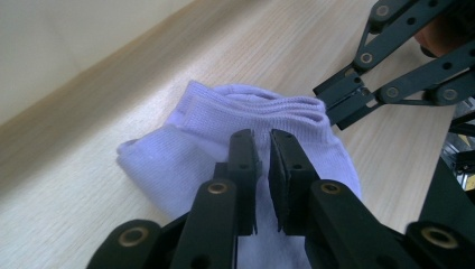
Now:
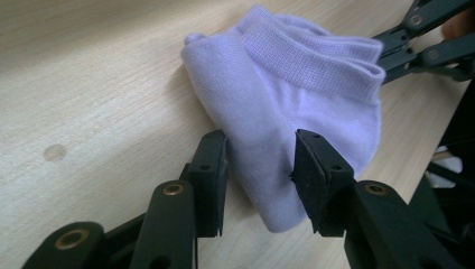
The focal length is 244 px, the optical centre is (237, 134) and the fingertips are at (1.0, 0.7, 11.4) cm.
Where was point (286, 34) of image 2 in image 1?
[225, 106]
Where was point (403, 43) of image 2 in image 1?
[358, 85]
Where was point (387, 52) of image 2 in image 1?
[342, 97]
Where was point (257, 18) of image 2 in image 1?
[193, 97]
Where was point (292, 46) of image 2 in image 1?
[234, 115]
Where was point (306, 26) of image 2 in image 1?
[251, 92]
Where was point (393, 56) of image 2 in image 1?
[349, 101]
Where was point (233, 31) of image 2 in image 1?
[174, 116]
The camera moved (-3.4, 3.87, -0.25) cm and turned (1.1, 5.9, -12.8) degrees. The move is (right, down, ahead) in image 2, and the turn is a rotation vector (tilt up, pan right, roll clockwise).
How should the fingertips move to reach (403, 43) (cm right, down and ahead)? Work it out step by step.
Match in image 1: (358, 85)
Lens distortion: small
Corrected for the turn = (358, 85) rotated by (-1.1, -5.9, 12.8) degrees = (335, 116)
Disparity in y = 116 - 43 = 73 px
Pixels from centre = 116 - 134 = -18 px
Depth = (focal length × move down - pixels from centre × move ahead) / disparity = (244 × 3.87 - (-18) × (-0.25)) / 73 = (944.28 - 4.5) / 73 = 939.78 / 73 = 12.9 cm
Right of the camera ≈ 8.9 cm
Down from the camera ≈ -4.9 cm
From the fingertips = (right, down, depth) - fingertips = (8.9, -4.9, 12.9) - (1.0, 0.7, 11.4) = (7.9, -5.6, 1.5) cm
Would the fingertips close on that exact spot? no
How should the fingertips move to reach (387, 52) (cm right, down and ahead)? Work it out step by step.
Match in image 1: (342, 97)
Lens distortion: small
Corrected for the turn = (342, 97) rotated by (-1.1, -5.9, 12.8) degrees = (318, 124)
Disparity in y = 124 - 52 = 72 px
Pixels from centre = 124 - 134 = -10 px
Depth = (focal length × move down - pixels from centre × move ahead) / disparity = (244 × 3.87 - (-10) × (-0.25)) / 72 = (944.28 - 2.5) / 72 = 941.78 / 72 = 13.1 cm
Right of the camera = (x - centre x) × depth / focal length = (387 - 237) × 13.1 / 244 = 8.1 cm
Down from the camera = (y - centre y) × depth / focal length = (52 - 134) × 13.1 / 244 = -4.4 cm
From the fingertips = (right, down, depth) - fingertips = (8.1, -4.4, 13.1) - (1.0, 0.7, 11.4) = (7.1, -5.1, 1.7) cm
Would the fingertips close on that exact spot? no
